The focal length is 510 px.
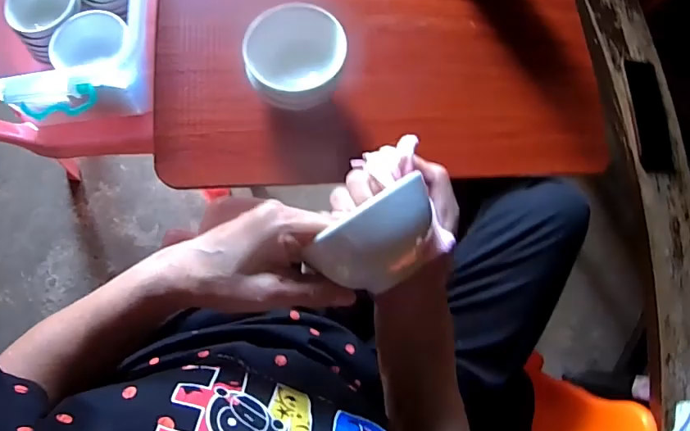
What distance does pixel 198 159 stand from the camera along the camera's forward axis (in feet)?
1.734

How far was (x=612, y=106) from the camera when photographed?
0.695 metres

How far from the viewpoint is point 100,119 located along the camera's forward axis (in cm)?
64.0

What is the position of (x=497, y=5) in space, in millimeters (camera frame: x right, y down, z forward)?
(214, -281, 621)

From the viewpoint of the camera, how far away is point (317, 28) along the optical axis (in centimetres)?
47.3

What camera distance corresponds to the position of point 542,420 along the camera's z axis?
0.779 metres

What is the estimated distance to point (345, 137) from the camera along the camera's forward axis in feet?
1.816

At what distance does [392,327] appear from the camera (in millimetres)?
384

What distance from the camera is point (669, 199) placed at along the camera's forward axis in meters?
0.669

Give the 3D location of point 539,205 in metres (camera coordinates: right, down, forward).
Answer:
(0.230, -0.011, 0.564)

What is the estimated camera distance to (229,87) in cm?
54.9

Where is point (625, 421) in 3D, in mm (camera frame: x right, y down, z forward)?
(469, 336, 687)
